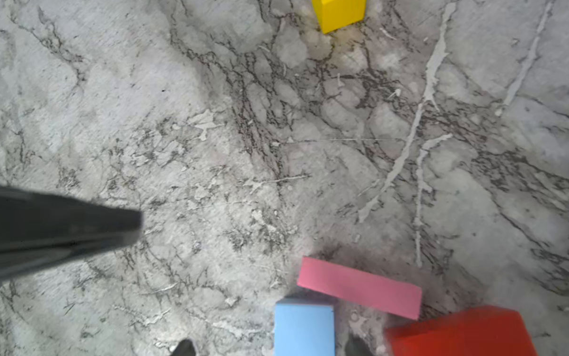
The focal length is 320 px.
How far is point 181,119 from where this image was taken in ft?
0.785

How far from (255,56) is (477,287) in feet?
0.673

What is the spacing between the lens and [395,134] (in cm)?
21.4

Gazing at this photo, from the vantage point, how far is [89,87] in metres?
0.259

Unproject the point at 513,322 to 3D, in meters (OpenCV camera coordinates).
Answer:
(0.106, 0.062, 0.152)

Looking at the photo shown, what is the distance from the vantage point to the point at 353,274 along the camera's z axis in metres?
0.166

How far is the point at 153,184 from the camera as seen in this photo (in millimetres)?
229

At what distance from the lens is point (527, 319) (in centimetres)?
17.8

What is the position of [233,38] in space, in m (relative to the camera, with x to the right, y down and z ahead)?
(-0.041, -0.104, 0.251)

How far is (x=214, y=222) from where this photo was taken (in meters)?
0.215

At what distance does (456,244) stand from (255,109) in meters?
0.154

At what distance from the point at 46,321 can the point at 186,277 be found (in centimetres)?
10.6

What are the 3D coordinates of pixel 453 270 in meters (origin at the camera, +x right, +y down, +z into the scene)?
(0.097, 0.050, 0.189)

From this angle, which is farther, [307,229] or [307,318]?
[307,229]

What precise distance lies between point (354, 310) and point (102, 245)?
0.152 meters

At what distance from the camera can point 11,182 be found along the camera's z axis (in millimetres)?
247

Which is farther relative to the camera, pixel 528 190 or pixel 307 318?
pixel 528 190

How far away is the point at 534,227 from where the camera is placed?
0.189m

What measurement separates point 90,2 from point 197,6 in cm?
10.8

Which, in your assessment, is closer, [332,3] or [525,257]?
[525,257]

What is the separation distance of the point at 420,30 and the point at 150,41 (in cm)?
21.2

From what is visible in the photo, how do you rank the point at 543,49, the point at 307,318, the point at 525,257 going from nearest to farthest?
1. the point at 307,318
2. the point at 525,257
3. the point at 543,49

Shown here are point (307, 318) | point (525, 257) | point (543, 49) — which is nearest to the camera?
point (307, 318)
